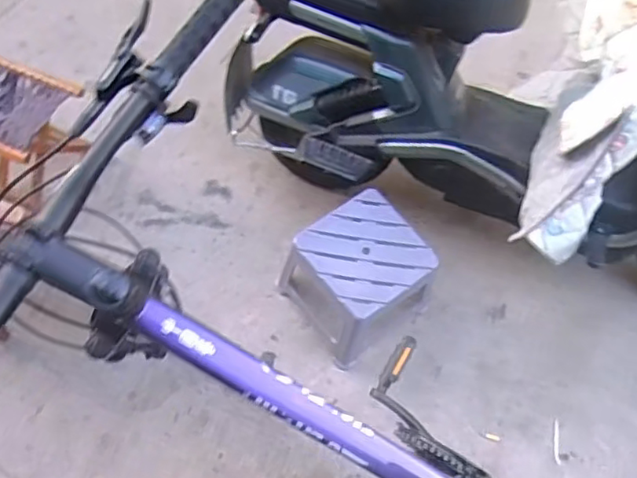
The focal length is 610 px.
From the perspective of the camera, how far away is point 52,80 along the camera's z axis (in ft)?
4.618

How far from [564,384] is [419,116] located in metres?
0.726

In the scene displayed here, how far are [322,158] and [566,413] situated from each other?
824mm

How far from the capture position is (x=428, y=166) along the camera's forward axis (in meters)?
1.379

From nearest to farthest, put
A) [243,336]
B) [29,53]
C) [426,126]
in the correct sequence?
[426,126] < [243,336] < [29,53]

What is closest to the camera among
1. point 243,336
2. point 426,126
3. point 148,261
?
point 148,261

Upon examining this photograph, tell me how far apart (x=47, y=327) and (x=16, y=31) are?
88.6 centimetres

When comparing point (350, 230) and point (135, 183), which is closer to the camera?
point (350, 230)

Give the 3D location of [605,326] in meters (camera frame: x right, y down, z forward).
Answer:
(0.698, 0.213, 1.502)

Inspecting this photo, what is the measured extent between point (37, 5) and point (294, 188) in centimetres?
90.9

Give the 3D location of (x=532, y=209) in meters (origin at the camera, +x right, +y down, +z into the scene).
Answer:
(0.413, -0.057, 1.188)

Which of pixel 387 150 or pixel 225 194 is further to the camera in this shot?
pixel 225 194

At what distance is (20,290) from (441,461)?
29.03 inches

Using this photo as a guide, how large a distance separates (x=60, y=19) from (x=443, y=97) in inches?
43.70

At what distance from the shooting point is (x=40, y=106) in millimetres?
1368

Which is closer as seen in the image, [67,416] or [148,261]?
[148,261]

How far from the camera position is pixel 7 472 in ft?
4.302

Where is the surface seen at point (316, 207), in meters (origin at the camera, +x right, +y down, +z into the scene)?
(-0.007, -0.085, 1.672)

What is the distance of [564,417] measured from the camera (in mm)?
1440

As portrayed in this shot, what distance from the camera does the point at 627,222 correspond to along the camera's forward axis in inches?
50.56

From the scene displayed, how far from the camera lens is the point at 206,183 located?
5.286 ft

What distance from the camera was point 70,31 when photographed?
1698mm

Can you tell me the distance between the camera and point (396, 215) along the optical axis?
4.474 feet
